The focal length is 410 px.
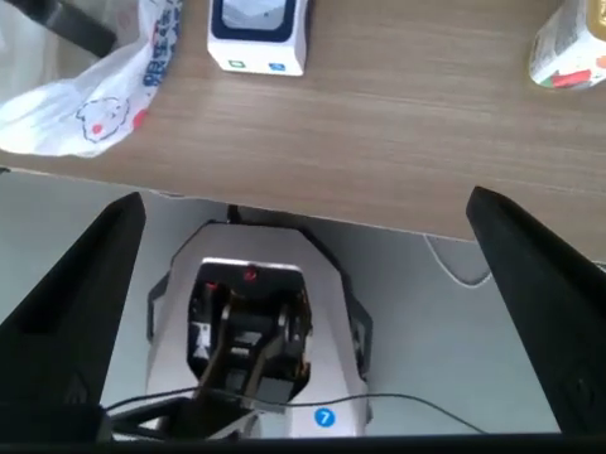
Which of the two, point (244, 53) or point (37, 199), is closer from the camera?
point (244, 53)

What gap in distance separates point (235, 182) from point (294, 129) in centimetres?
8.8

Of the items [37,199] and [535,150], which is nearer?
[535,150]

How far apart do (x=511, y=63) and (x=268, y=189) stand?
26.6cm

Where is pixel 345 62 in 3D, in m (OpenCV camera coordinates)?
(0.043, -0.172, 0.434)

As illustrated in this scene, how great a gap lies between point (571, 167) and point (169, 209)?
1.049m

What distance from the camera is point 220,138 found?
461 millimetres

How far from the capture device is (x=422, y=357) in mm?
1176

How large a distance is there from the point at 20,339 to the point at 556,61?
393 millimetres

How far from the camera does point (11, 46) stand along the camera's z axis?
1.485 feet

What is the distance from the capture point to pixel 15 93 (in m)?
0.454

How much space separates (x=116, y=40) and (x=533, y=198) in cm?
48.6

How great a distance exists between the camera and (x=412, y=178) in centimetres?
42.3

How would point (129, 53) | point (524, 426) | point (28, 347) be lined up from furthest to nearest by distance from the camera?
point (524, 426)
point (129, 53)
point (28, 347)

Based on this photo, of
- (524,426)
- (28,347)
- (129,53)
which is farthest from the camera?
(524,426)

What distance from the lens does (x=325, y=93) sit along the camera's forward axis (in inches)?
17.25

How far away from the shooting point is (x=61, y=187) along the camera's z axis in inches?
51.39

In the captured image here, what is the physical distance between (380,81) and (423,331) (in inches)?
35.52

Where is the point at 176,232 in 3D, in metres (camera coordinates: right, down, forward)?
(-0.384, 0.017, 1.218)

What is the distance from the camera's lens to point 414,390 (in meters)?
1.180

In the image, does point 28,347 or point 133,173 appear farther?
point 133,173

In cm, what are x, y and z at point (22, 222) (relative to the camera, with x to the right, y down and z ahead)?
(-96.1, -1.5, 133.3)

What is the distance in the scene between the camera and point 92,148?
17.08 inches
